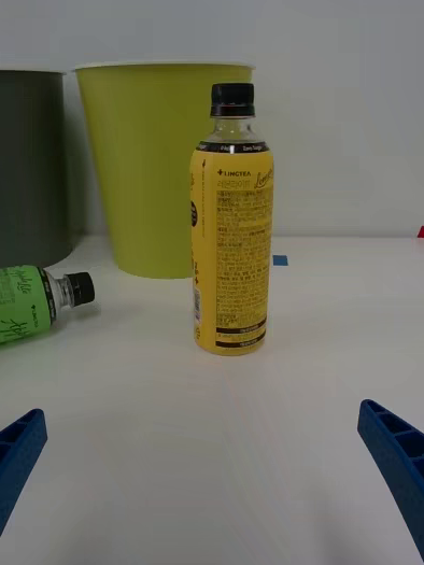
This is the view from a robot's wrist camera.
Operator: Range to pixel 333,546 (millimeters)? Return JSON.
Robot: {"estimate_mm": 203}
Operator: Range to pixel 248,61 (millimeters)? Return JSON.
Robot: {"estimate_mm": 556}
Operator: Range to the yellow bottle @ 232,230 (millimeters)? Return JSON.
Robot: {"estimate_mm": 308}
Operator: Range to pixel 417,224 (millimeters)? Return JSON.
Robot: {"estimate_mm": 643}
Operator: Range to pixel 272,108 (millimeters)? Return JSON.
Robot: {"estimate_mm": 580}
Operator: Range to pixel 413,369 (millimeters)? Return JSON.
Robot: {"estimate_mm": 339}
